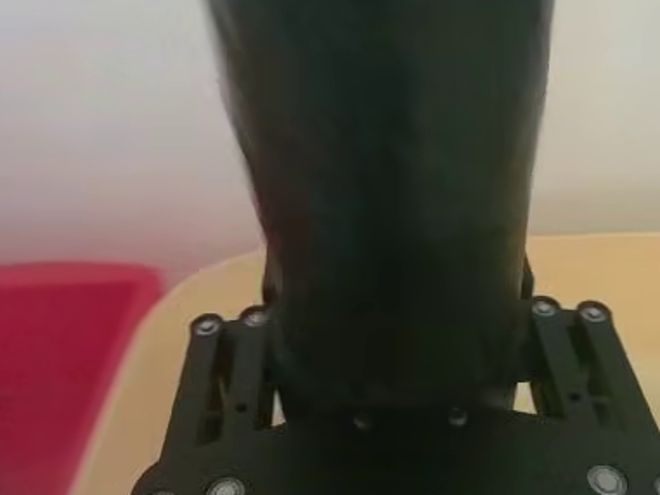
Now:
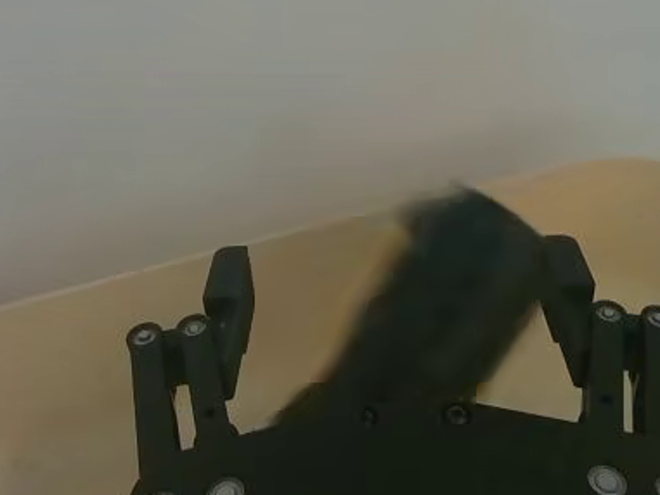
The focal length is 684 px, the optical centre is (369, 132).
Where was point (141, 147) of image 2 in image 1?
hidden
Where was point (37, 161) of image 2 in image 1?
hidden
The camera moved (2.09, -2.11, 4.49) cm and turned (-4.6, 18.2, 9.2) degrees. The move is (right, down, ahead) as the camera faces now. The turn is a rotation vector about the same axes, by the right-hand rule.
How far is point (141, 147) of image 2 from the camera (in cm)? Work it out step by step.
Same point in image 1: hidden, so can't triangulate
Depth by eye ≈ 24.4 cm
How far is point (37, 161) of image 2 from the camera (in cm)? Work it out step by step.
Same point in image 1: hidden, so can't triangulate
Depth by eye ≈ 23.4 cm
